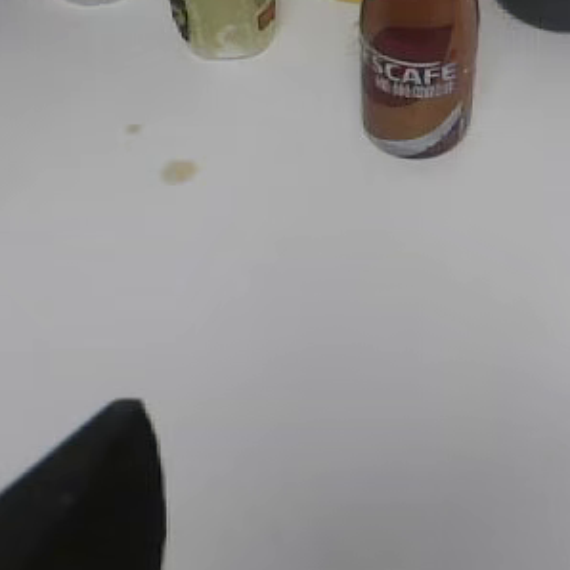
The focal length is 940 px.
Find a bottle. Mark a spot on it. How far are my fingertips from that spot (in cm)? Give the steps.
Where the fingertips would meet: pixel (415, 470), depth ≈ 12.1 cm
Bottle: pixel (417, 6), depth ≈ 39.7 cm
Forward = object depth - fingertip depth = 39.7 - 12.1 = 27.6 cm
Right of the fingertips ≈ -0.2 cm
Down from the fingertips ≈ -13.8 cm
Total distance = √(forward² + right² + down²) = √(27.6² + (-0.2)² + (-13.8)²) = 30.9 cm
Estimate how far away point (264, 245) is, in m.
0.432
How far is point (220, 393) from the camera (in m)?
0.385
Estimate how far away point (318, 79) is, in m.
0.504
